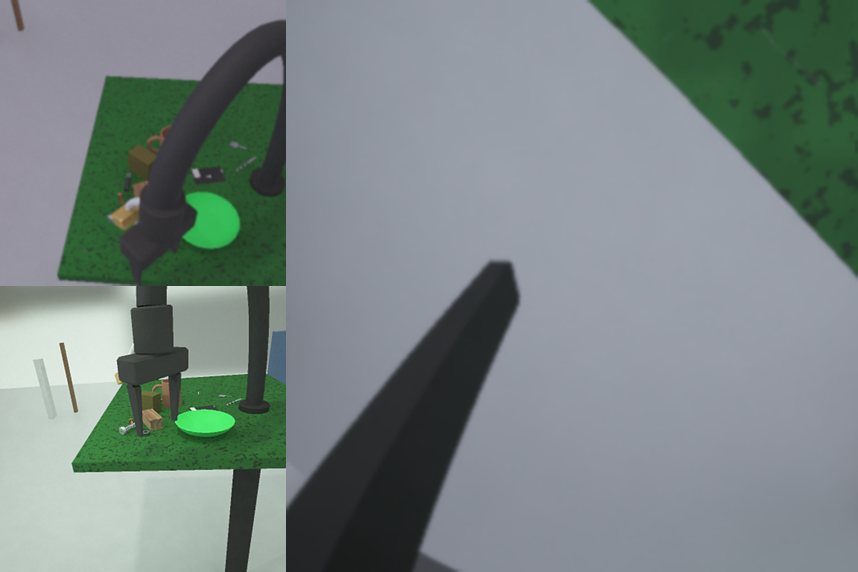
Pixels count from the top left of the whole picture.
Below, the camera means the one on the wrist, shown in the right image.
[request] Can you tell how far the spot at (775, 85) is from the camera (m)? Format: JSON
[reply] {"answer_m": 0.15}
[request] Give the 3D distance separating the spot at (775, 85) and the spot at (627, 227). [m] Format: JSON
[reply] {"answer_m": 1.12}
[request] How much distance separates the camera from the spot at (495, 26) (m)? Format: JSON
[reply] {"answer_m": 1.03}
[request] Estimate the camera's range to the spot at (627, 227). [m] Format: JSON
[reply] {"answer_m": 1.26}
[request] Tell me the distance from the camera to the spot at (696, 222). [m] Format: JSON
[reply] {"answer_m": 1.20}
[request] At what distance from the camera does the spot at (595, 262) appear (m)? Format: JSON
[reply] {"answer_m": 1.36}
[request] Can you measure the spot at (595, 262) to the spot at (696, 222) (m)? Format: JSON
[reply] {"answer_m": 0.32}
[request] How far from the camera would you say the spot at (658, 245) is (m)? Format: JSON
[reply] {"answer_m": 1.27}
